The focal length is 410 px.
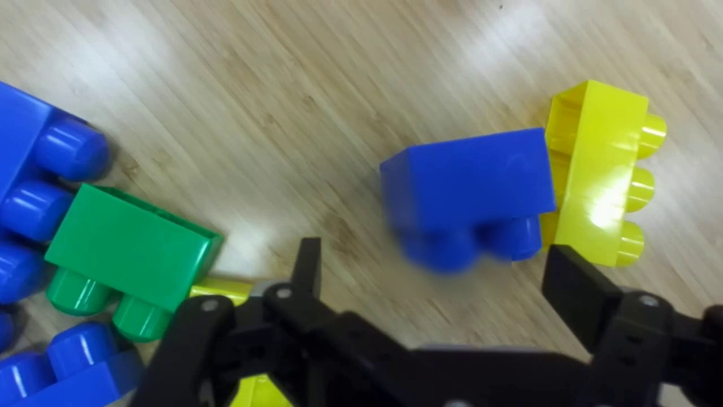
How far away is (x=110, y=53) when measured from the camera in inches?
8.41

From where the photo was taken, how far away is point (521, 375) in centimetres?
8.8

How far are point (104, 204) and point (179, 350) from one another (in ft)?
0.399

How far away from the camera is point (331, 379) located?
96 millimetres

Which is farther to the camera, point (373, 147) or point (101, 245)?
point (373, 147)

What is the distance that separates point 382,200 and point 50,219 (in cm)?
15.7

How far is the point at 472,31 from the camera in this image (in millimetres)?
242

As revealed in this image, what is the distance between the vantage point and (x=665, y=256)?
25.7 centimetres

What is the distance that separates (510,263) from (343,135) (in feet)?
0.401

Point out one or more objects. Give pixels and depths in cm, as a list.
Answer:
- green brick [133,243]: 18.4 cm
- short blue brick [480,175]: 17.3 cm
- yellow brick [604,175]: 22.2 cm

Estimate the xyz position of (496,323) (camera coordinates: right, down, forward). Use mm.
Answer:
(79, 68, 241)

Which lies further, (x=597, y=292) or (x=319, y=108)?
(x=319, y=108)

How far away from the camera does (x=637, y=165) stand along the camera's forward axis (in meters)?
0.254

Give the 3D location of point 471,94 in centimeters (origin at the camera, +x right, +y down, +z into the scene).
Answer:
(6.5, -6.5, 24.2)

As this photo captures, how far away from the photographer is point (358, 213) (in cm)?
23.1

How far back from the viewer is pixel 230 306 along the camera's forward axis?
0.353 feet

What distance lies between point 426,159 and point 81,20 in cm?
19.1

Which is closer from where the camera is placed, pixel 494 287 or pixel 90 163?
pixel 90 163
